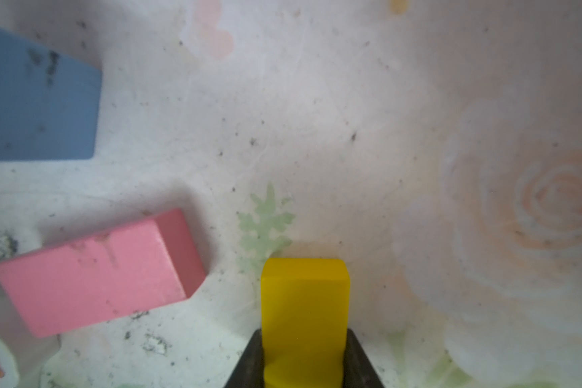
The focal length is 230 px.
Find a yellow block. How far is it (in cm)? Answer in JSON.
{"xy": [304, 286], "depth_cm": 7.6}
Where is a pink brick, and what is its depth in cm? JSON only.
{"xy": [131, 269], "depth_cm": 7.5}
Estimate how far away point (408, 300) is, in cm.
9.3
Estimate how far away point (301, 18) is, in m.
0.071
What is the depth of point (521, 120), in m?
0.077
